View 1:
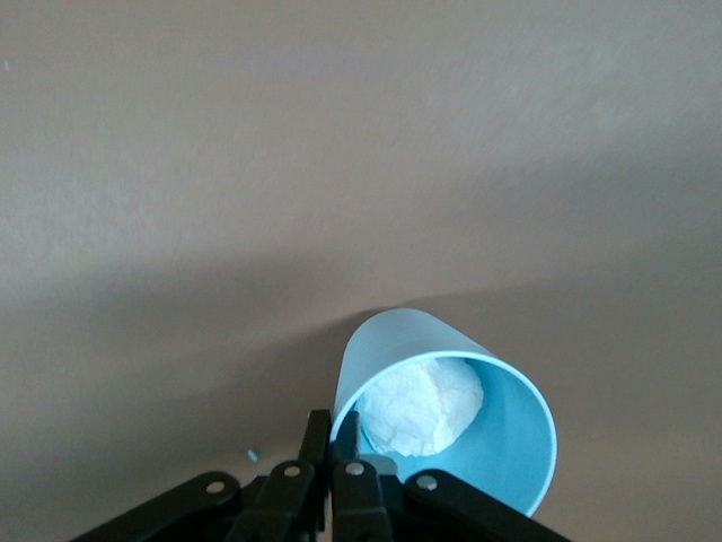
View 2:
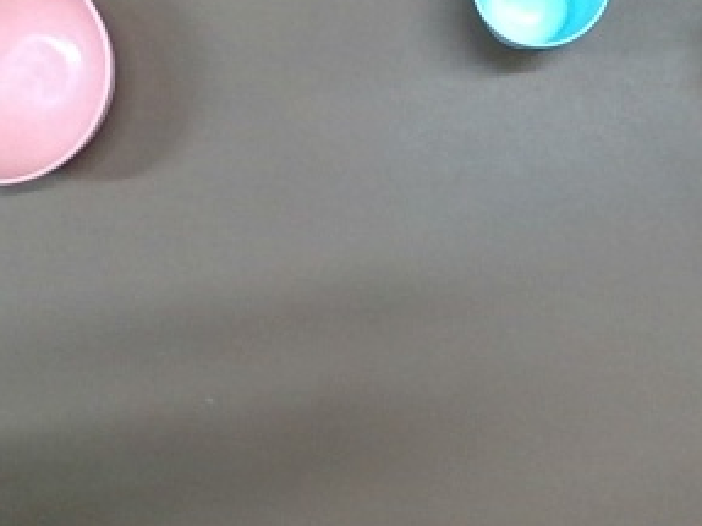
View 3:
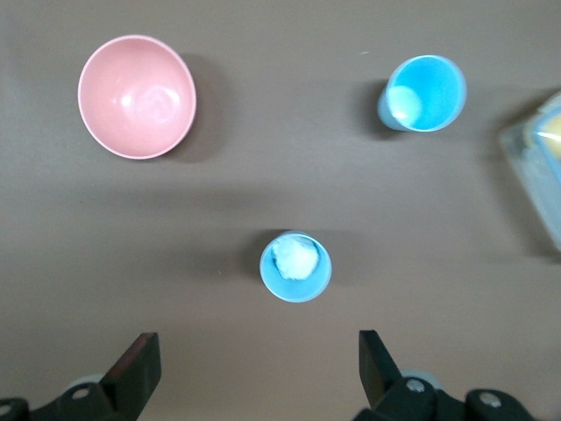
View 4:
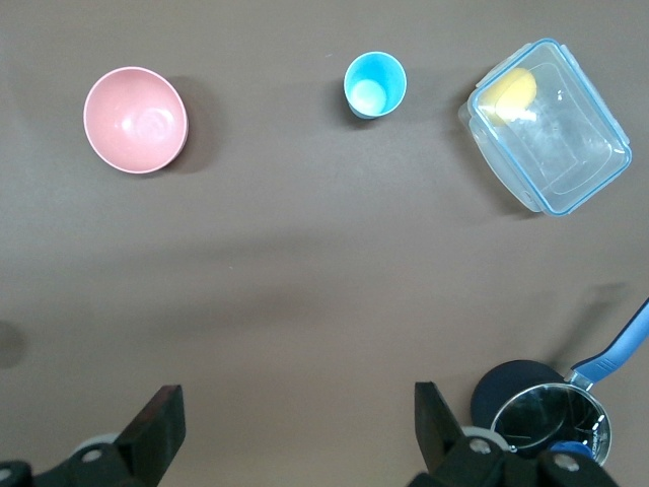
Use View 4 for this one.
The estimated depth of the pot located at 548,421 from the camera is 22.9 inches.
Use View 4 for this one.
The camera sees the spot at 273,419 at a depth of 24.7 inches.
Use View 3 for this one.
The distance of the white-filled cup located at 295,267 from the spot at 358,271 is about 3.6 inches.
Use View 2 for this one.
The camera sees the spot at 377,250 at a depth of 23.4 inches.
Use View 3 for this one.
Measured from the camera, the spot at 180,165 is 17.4 inches away.
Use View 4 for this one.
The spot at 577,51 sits 21.7 inches from the camera.
